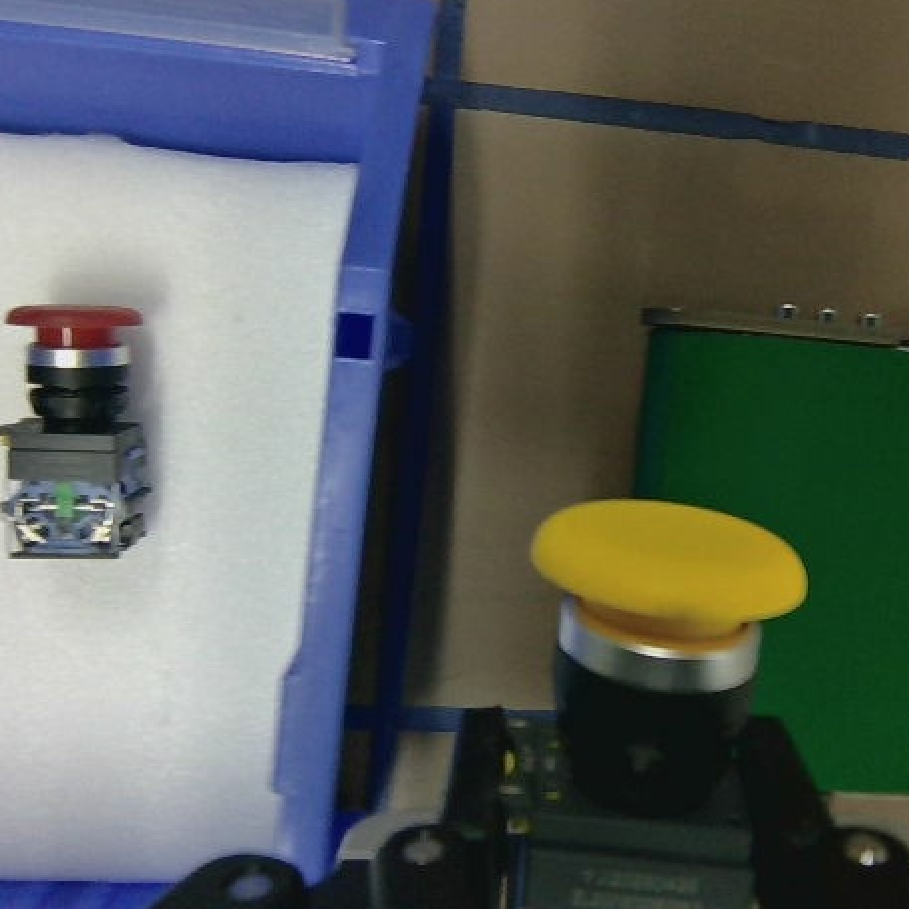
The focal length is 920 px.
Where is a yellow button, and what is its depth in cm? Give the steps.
Location: (683, 565)
Opposite edges: (541, 527), (799, 602)
Size in the image = sqrt((799 - 541)^2 + (602 - 527)^2) = 269 px
Real size: about 4.1 cm
Depth = focal length * real size / size in the image = 920 * 4.1 / 269 = 14.0 cm
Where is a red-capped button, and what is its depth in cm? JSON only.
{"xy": [64, 327], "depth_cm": 27.4}
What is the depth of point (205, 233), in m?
0.31
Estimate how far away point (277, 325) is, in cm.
31.3
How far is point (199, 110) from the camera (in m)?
0.29
